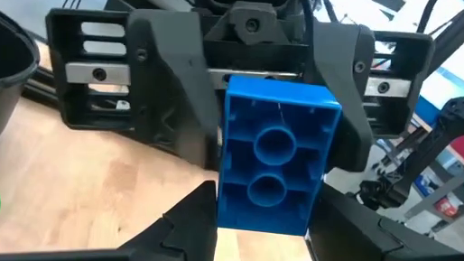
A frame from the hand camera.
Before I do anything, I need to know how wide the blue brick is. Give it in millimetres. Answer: ~31 mm.
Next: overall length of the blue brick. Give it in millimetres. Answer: ~50 mm.
